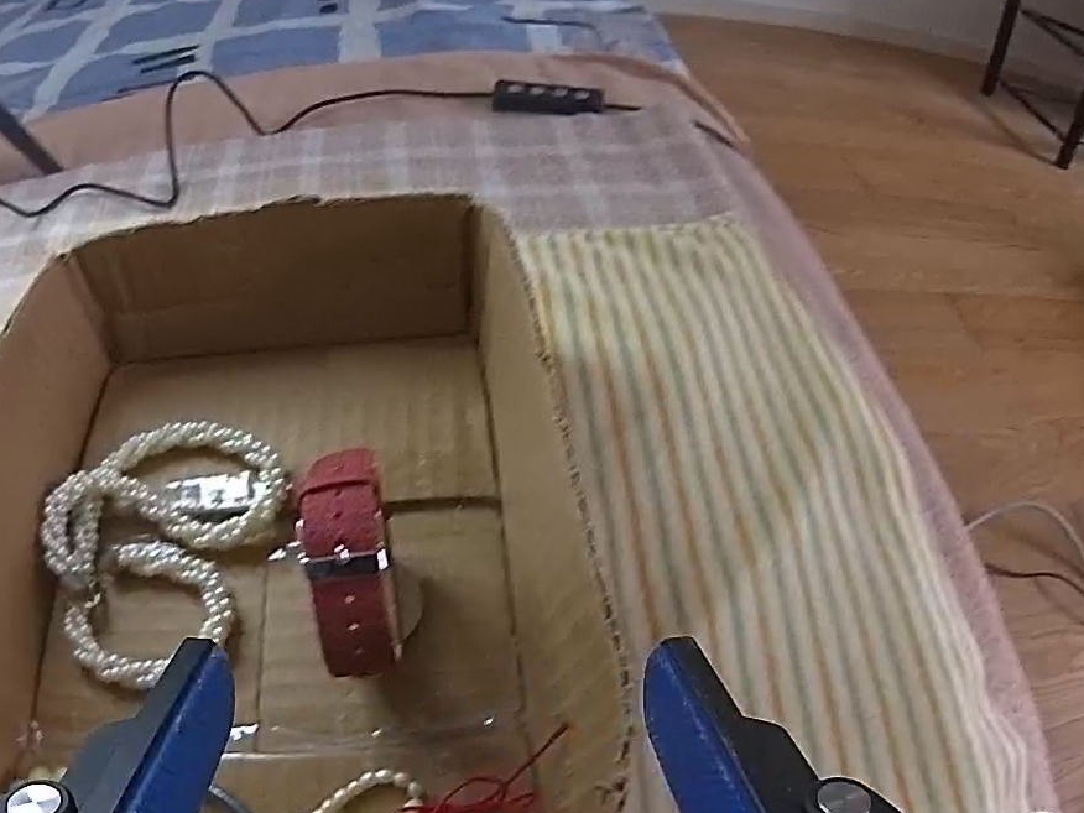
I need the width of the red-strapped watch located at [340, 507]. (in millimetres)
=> approx. 21 millimetres
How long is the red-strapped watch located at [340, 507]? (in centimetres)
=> approx. 5.9 centimetres
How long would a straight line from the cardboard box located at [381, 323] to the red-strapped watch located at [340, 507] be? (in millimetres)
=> approx. 125 millimetres
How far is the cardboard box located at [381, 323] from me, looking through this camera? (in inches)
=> approx. 11.5 inches
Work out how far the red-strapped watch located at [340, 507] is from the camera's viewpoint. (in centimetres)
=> approx. 18.5 centimetres
